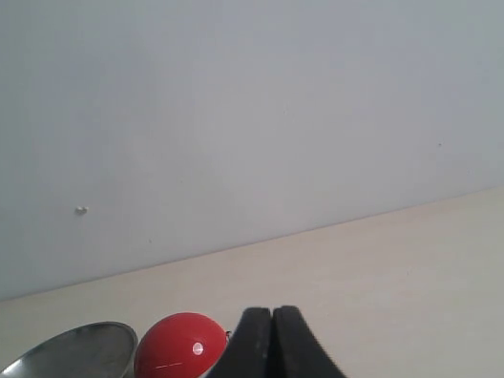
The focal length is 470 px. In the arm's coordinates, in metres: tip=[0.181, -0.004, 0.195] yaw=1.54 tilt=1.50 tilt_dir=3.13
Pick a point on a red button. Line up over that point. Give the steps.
Red button: pixel (179, 352)
Going straight down, the gripper lands: below the picture
Gap right in the picture ≈ -0.139 m
Gap up in the picture ≈ 0.242 m
Picture right, in the arm's axes = (cos(yaw), sin(yaw)) = (cos(1.54), sin(1.54)) = (0.031, 1.000)
Picture up, in the arm's axes = (-sin(yaw), cos(yaw)) = (-1.000, 0.031)
Move = gap right * picture right + gap up * picture up = -0.139 * (0.031, 1.000) + 0.242 * (-1.000, 0.031) = (-0.246, -0.131) m
Target = tip + move = (0.181, -0.004) + (-0.246, -0.131) = (-0.065, -0.135) m
Distance to move = sqrt((-0.246)^2 + (-0.131)^2) = 0.279 m
Lined up before moving (within 0.02 m)? 0.279 >= 0.02, so no
